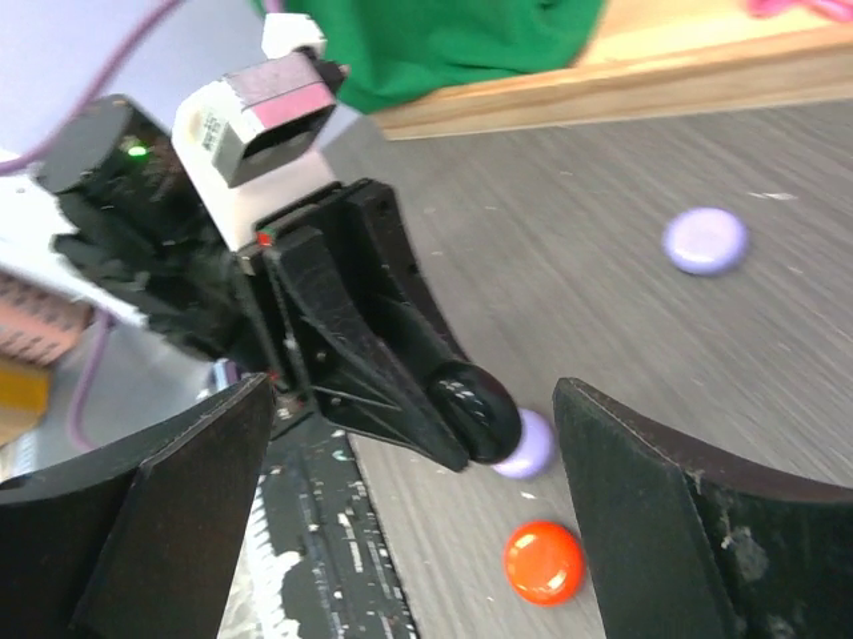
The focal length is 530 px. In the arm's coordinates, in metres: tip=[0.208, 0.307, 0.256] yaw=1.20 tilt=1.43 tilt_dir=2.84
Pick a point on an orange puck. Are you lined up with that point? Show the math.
Orange puck: pixel (543, 555)
Spot straight below the gripper: (510, 462)
Error right in the image ≈ -0.030 m (measured parallel to the ground, though from here the point appears right of the landing spot)
Error up in the image ≈ -0.018 m
Image right, in the arm's axes = (cos(yaw), sin(yaw)) = (cos(1.20), sin(1.20)) = (0.362, 0.932)
Image up, in the arm's axes = (-sin(yaw), cos(yaw)) = (-0.932, 0.362)
Move = error right * image right + error up * image up = -0.030 * (0.362, 0.932) + (-0.018) * (-0.932, 0.362) = (0.006, -0.034) m
Target = tip + move = (0.208, 0.307) + (0.006, -0.034) = (0.214, 0.273) m
Distance to move = sqrt(0.006^2 + (-0.034)^2) = 0.035 m
Lined up (within 0.02 m)? 0.035 >= 0.02, so no
